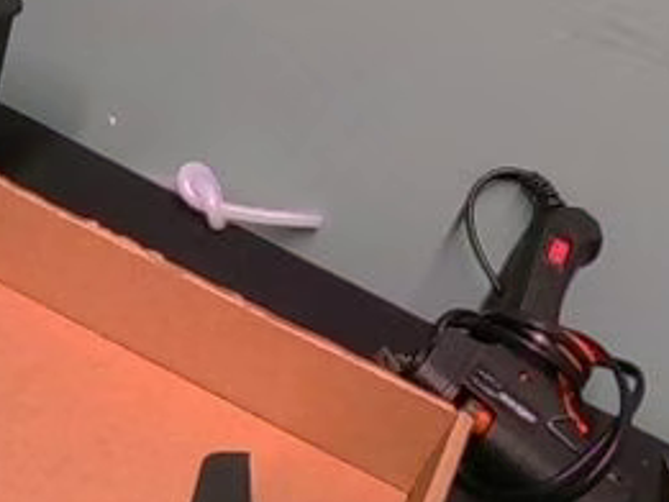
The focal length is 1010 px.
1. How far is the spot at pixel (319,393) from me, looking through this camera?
344 mm
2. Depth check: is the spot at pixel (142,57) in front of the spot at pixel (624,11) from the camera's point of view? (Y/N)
N
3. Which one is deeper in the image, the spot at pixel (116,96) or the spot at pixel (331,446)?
The spot at pixel (116,96)
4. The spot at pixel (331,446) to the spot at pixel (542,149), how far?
143 mm
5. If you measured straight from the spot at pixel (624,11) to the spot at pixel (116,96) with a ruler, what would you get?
230 mm
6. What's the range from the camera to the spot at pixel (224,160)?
455 mm
